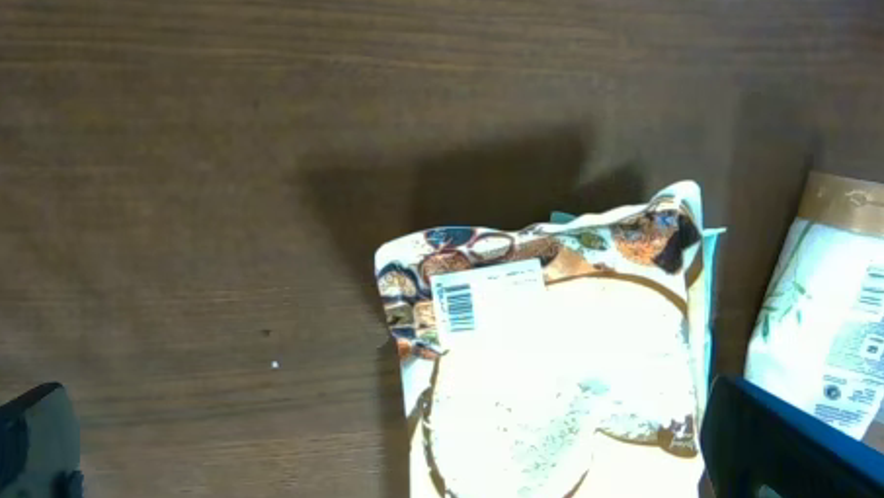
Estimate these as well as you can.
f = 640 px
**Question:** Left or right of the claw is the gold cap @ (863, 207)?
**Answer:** right

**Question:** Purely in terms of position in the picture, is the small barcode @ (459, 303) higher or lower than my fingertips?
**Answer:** higher

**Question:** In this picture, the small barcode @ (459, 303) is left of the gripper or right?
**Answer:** right

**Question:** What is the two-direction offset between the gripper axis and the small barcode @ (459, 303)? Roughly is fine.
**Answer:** 3 centimetres to the right / 10 centimetres down

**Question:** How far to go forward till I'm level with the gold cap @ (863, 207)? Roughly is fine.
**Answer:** 20 centimetres

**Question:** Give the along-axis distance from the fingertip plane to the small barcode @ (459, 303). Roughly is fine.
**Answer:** 16 centimetres

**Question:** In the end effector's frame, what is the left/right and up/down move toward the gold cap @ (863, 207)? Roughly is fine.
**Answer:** 23 centimetres to the right / 7 centimetres down

